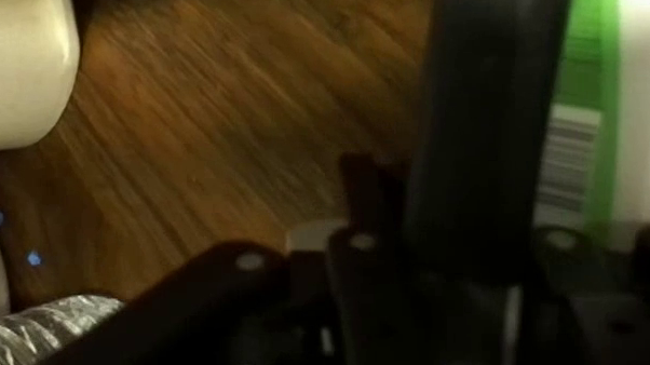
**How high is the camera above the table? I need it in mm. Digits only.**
180

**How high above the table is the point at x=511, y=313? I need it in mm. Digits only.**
64

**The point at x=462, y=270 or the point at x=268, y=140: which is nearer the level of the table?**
point at x=268, y=140

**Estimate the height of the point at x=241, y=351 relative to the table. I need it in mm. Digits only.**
95

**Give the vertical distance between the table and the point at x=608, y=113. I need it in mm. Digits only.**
31

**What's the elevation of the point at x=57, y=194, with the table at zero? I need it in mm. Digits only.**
0

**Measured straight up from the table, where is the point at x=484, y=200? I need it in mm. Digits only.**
67

